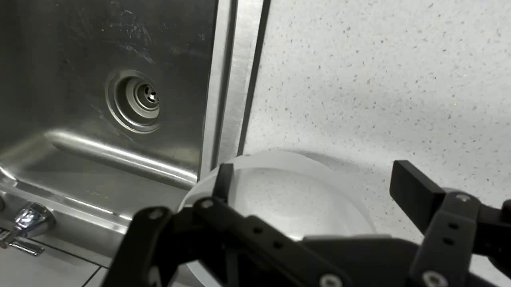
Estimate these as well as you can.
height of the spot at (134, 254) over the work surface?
It's 234 mm up.
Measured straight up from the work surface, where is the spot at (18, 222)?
It's 25 mm up.
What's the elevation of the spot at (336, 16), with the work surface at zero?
It's 0 mm up.
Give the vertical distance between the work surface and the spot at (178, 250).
Its height is 216 mm.
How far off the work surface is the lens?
The camera is at 286 mm.
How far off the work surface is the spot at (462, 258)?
It's 221 mm up.
